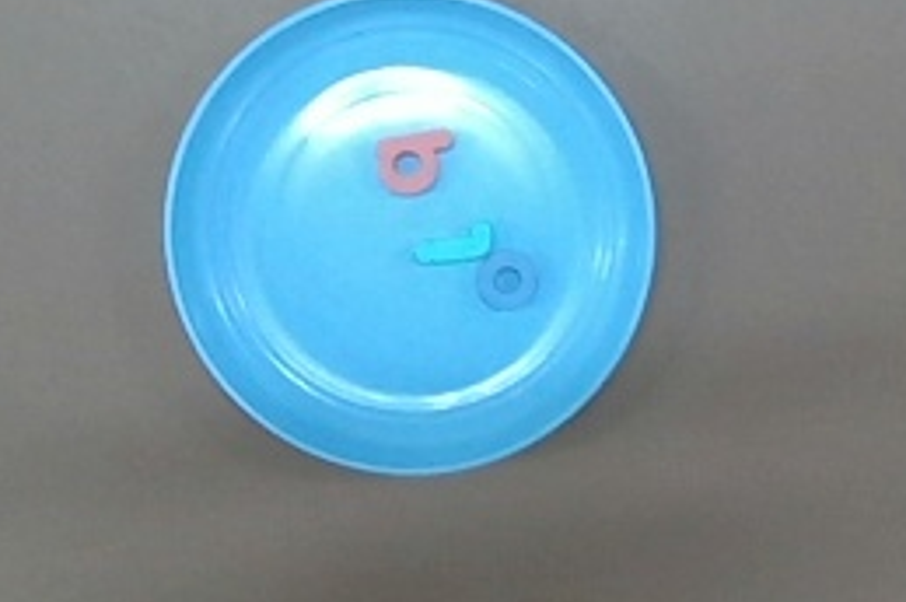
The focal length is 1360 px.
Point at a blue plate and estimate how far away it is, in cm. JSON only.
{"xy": [407, 208], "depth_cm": 56.4}
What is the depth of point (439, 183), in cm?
56.3
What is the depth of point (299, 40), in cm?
54.1
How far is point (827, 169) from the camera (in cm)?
57.2
